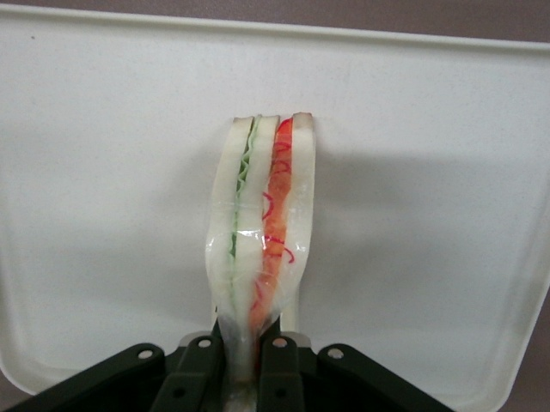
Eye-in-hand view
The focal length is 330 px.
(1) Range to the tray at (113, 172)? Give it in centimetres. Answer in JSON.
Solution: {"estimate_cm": 20.9}
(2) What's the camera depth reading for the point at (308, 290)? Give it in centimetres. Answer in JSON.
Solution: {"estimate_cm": 23.1}
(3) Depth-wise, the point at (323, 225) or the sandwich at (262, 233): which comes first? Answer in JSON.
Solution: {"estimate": "sandwich at (262, 233)"}
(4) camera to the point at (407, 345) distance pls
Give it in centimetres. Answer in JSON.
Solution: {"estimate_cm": 24.3}
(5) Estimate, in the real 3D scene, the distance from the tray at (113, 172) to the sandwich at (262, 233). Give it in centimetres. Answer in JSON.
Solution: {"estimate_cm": 12.4}
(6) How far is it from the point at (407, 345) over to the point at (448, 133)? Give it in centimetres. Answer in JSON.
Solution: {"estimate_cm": 15.2}
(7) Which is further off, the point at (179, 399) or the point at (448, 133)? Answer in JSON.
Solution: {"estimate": "point at (448, 133)"}
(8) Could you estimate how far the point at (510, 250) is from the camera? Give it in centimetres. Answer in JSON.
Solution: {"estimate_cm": 21.8}
